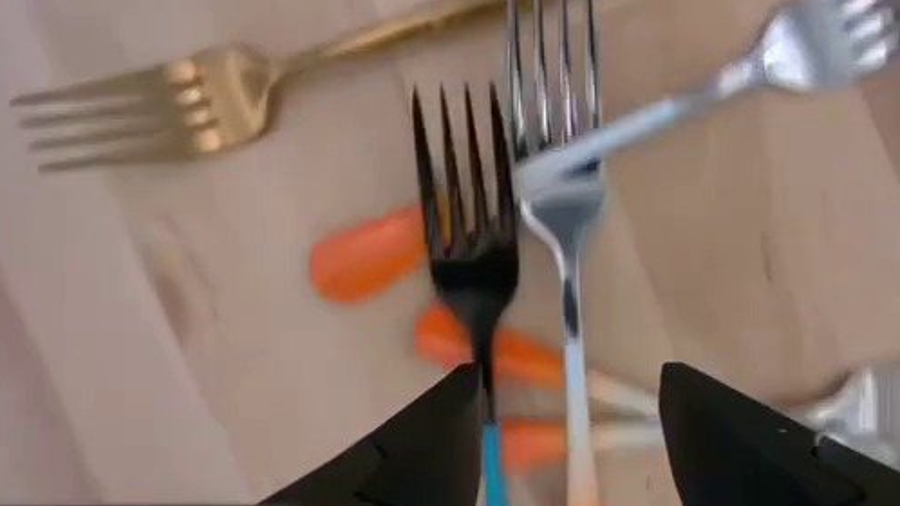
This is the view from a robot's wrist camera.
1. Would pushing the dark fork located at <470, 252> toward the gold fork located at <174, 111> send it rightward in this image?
no
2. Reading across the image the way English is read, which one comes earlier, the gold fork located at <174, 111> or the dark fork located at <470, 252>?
the gold fork
